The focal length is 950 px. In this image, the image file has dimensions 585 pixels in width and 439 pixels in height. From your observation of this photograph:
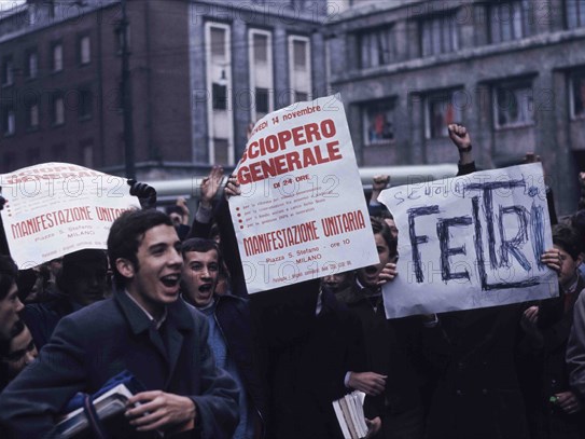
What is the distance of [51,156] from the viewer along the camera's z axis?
130 feet

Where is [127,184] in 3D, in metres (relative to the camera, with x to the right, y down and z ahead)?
(-1.01, -0.21, 5.79)

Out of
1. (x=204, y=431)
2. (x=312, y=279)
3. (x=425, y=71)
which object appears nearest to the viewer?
(x=204, y=431)

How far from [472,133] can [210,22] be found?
12.0 m

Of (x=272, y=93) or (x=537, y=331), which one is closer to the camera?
(x=537, y=331)

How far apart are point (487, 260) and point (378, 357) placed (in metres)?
0.92

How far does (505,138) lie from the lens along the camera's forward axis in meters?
33.2

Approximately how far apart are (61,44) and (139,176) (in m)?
6.69

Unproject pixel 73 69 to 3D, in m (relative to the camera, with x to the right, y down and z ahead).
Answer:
(-8.71, -5.96, 37.73)

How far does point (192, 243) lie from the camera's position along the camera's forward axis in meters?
5.16

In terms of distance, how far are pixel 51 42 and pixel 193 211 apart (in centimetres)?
2283

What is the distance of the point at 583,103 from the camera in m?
31.6

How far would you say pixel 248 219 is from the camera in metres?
4.97

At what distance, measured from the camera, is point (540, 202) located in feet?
16.4

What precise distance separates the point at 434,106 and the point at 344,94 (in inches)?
175

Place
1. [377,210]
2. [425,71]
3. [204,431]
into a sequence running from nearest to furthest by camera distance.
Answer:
[204,431] → [377,210] → [425,71]

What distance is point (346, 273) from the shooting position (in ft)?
18.7

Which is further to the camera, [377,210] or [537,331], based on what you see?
[377,210]

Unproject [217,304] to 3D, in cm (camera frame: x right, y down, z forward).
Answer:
(-39, 44, 492)

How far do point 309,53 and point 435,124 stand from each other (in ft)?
26.9

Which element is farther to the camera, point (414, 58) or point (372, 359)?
point (414, 58)

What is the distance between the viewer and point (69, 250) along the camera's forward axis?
17.5ft

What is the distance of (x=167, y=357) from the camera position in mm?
3366
